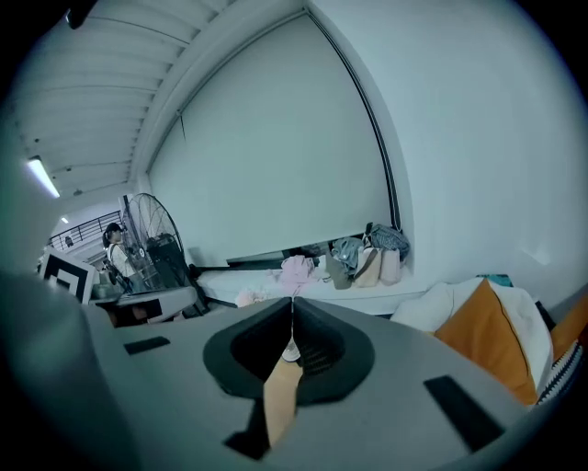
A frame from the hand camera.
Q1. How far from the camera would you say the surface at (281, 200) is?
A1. Approx. 0.964 m.

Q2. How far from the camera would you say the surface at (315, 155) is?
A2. Approx. 0.787 m.

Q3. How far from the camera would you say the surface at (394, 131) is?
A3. Approx. 0.447 m.

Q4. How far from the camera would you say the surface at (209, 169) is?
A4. Approx. 1.083 m.

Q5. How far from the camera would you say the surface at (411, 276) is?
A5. Approx. 0.627 m.

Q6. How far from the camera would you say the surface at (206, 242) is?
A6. Approx. 1.446 m.

